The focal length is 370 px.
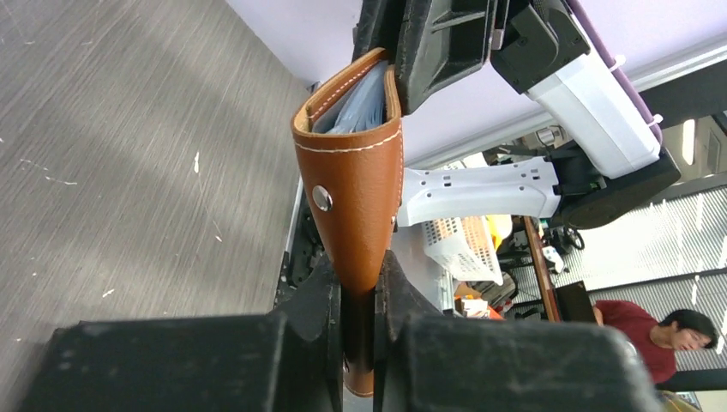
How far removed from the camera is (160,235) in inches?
14.00

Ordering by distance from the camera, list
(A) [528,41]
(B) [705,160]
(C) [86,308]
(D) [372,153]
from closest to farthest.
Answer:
(D) [372,153], (A) [528,41], (C) [86,308], (B) [705,160]

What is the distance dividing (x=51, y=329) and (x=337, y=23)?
55.3 centimetres

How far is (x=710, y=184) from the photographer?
2957 millimetres

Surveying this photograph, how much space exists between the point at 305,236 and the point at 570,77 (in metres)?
0.366

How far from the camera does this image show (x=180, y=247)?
0.369 meters

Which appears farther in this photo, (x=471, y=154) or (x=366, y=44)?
(x=471, y=154)

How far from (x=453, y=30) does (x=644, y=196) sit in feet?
1.121

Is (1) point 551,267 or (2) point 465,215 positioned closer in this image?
(2) point 465,215

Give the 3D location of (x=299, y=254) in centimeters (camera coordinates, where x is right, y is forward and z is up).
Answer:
(-8.7, 50.3, -6.4)

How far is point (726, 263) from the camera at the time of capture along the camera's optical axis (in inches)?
101.78

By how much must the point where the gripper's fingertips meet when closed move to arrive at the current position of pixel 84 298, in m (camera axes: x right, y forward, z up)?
(-0.215, 0.138, -0.053)

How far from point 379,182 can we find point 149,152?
0.363 m

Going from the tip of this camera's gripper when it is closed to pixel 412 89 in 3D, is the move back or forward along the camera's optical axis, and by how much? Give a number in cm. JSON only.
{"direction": "back", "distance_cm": 2.1}

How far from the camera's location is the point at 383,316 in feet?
0.258

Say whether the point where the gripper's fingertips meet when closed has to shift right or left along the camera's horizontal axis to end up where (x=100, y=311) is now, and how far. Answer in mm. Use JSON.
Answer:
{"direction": "left", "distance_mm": 207}

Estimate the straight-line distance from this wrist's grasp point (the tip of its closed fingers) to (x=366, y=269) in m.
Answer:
0.051

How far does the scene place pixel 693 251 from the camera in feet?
9.073

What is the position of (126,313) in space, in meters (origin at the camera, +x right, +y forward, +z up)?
(-0.200, 0.309, -0.090)

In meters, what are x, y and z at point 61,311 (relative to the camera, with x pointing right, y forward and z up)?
(-0.225, 0.272, -0.077)

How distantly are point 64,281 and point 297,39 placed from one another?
50.6cm

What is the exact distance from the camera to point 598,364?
0.102ft

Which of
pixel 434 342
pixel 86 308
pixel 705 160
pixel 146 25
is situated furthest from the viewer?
pixel 705 160

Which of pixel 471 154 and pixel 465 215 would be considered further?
pixel 471 154

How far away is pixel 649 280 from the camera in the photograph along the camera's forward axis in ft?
9.132

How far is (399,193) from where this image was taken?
99mm

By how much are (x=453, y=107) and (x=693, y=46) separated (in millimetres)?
393
